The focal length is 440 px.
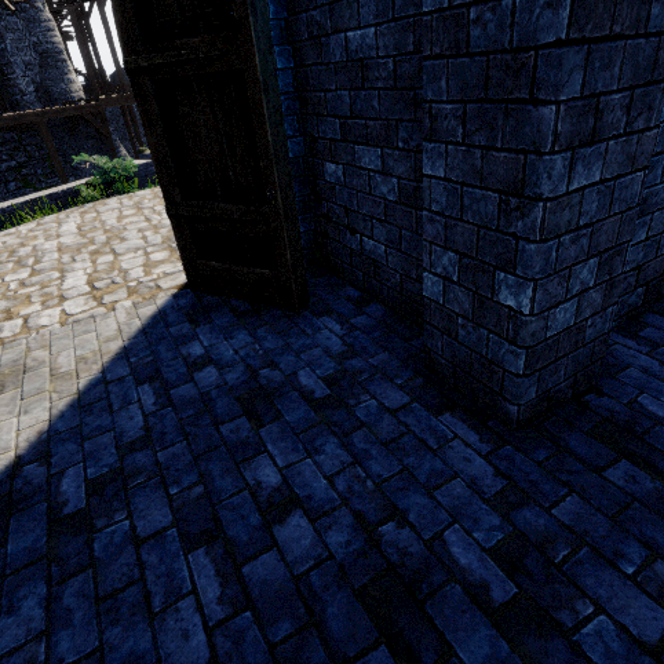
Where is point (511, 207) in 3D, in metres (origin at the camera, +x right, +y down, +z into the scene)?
(0.81, -0.57, 1.95)

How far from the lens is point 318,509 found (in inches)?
87.7

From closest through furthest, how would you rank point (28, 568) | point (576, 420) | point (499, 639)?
point (499, 639) → point (28, 568) → point (576, 420)

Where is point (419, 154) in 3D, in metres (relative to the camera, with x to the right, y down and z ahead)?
(0.57, -1.15, 2.78)

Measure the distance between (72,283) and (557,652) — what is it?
546 cm

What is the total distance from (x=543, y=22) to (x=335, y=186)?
2446mm

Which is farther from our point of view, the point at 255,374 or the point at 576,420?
the point at 255,374

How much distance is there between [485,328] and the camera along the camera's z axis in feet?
7.84

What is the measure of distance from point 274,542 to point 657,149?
3.09m

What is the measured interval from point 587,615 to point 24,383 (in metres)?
3.79

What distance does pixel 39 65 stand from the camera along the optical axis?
21.7 m

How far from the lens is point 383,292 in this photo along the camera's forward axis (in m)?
3.78

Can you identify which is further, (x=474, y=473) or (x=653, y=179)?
(x=653, y=179)

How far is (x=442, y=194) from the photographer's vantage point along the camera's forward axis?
230cm

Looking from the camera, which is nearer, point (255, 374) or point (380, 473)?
point (380, 473)

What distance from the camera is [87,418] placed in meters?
3.00

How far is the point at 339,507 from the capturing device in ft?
7.29

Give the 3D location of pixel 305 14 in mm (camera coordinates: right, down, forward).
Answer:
(-210, -2508, 3319)

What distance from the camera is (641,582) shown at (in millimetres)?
1795

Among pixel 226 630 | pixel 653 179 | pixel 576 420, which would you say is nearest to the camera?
pixel 226 630

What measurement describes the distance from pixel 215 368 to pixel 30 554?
4.93ft

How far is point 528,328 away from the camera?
215 centimetres

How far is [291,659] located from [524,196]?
6.73ft
